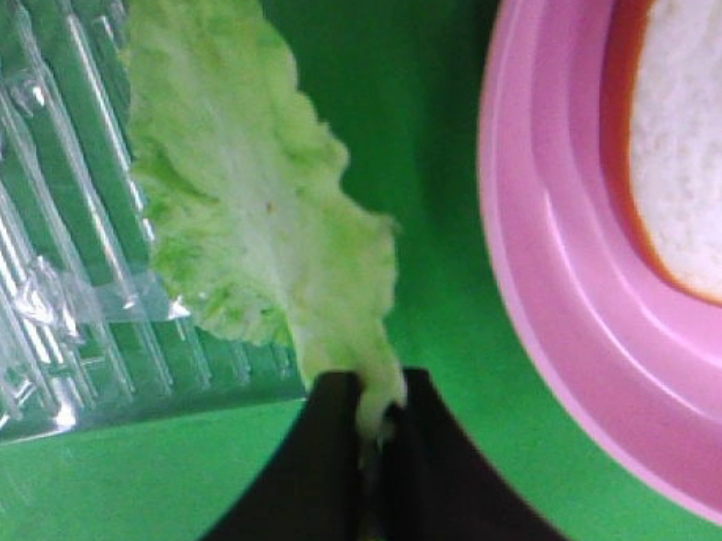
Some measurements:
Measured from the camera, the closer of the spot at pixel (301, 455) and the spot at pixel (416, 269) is the spot at pixel (301, 455).
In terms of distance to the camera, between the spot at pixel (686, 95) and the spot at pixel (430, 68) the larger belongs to the spot at pixel (430, 68).
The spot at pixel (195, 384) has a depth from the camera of 21.1 cm.
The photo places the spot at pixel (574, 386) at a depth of 17.0 cm.
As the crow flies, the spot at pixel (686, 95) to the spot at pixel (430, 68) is 5.3 cm.
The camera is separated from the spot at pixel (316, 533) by 7.7 cm.
